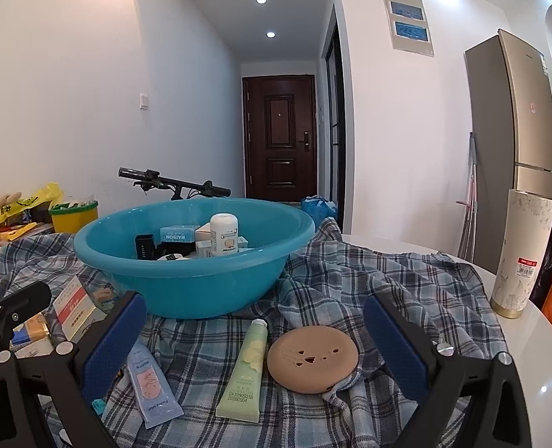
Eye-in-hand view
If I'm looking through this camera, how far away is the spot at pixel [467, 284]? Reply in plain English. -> The camera is 12.7 inches from the spot at pixel [467, 284].
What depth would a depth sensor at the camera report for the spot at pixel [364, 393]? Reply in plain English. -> I'd say 6.5 inches.
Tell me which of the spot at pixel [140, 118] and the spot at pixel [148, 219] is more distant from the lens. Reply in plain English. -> The spot at pixel [140, 118], by depth.
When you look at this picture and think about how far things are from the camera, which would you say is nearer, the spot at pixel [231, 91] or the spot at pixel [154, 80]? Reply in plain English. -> The closer one is the spot at pixel [154, 80].
